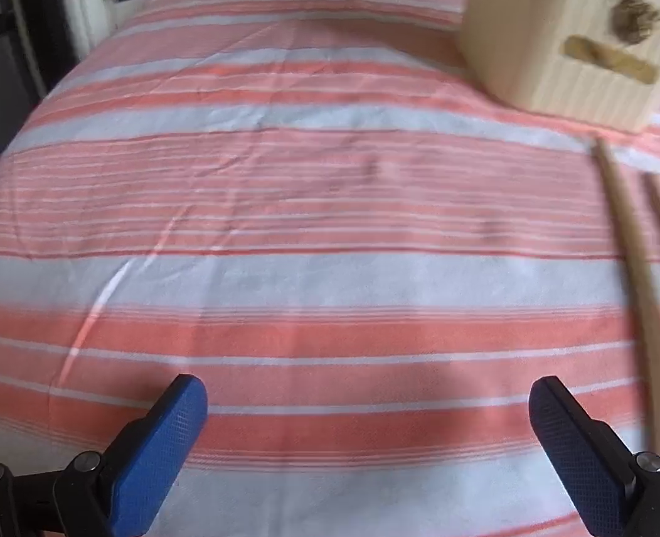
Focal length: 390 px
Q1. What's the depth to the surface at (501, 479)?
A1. Roughly 100 millimeters from the viewpoint.

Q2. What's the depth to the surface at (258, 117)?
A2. Roughly 202 millimeters from the viewpoint.

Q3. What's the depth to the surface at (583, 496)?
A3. Roughly 64 millimeters from the viewpoint.

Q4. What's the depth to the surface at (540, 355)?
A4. Roughly 125 millimeters from the viewpoint.

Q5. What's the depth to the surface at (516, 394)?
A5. Roughly 117 millimeters from the viewpoint.

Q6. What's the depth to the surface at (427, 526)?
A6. Roughly 93 millimeters from the viewpoint.

